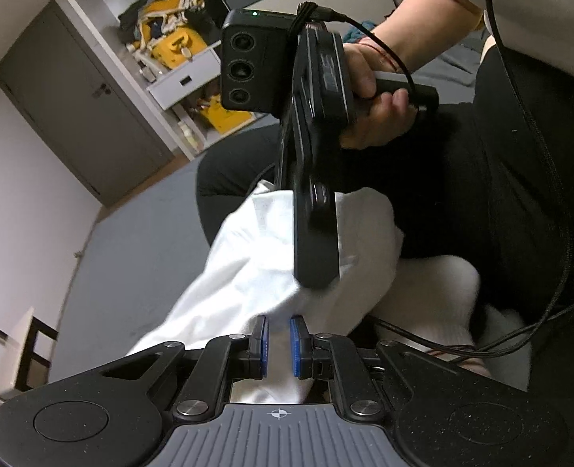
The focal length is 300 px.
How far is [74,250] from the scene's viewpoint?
2011 mm

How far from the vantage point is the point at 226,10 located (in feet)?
4.773

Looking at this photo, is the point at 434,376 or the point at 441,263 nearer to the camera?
the point at 434,376

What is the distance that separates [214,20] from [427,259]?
1.969 metres

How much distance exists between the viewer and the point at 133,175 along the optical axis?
2528 mm

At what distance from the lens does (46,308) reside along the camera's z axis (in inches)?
59.11

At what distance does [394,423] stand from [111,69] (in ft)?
8.892

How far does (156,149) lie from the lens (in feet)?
7.976

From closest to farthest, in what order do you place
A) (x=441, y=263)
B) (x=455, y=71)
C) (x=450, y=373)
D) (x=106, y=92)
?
1. (x=450, y=373)
2. (x=441, y=263)
3. (x=455, y=71)
4. (x=106, y=92)

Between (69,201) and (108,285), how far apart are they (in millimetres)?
2272

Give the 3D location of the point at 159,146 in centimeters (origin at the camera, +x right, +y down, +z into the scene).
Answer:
(-113.1, -79.6, 241.6)

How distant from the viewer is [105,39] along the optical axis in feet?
4.384

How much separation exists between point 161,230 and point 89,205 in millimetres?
2451

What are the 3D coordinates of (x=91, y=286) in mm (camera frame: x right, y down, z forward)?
(-479, 123, 608)

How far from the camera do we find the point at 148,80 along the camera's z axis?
1714 millimetres

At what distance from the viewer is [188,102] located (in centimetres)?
194.6

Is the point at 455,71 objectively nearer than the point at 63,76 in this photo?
Yes
